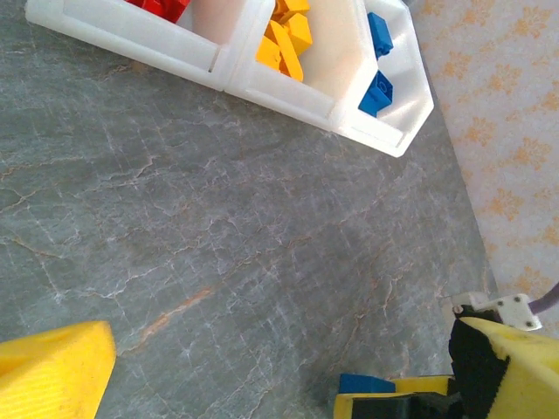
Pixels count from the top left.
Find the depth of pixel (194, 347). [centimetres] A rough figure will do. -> Approx. 21 centimetres.
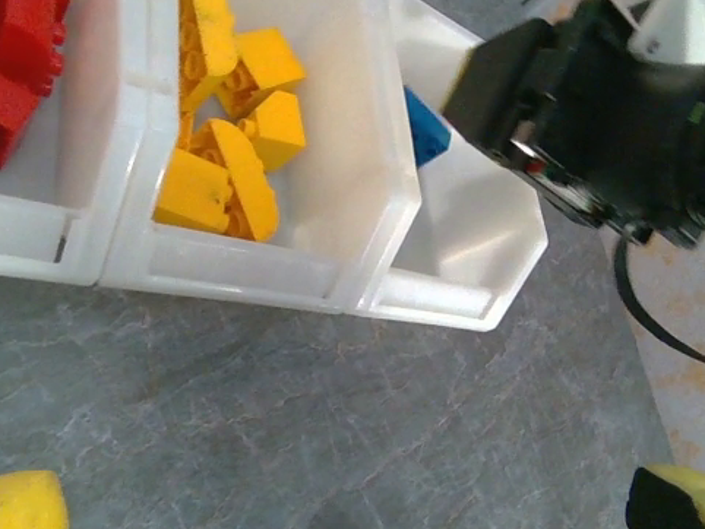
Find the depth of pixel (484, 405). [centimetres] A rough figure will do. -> Approx. 38 centimetres.
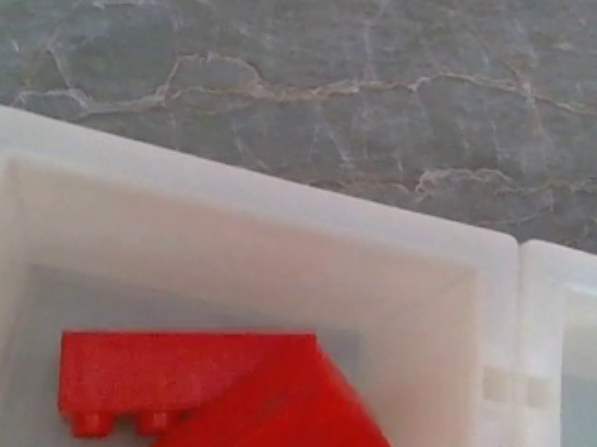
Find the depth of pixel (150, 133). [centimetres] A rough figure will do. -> Approx. 23 centimetres.
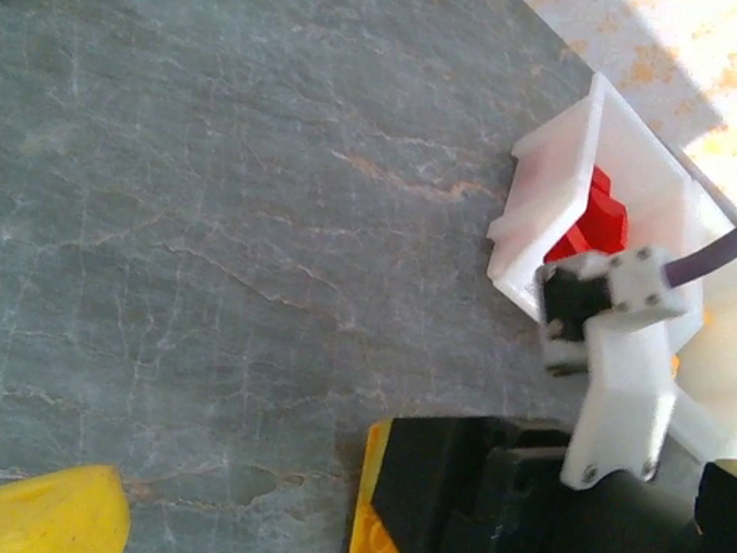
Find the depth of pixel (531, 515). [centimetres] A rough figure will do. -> Approx. 17 centimetres.
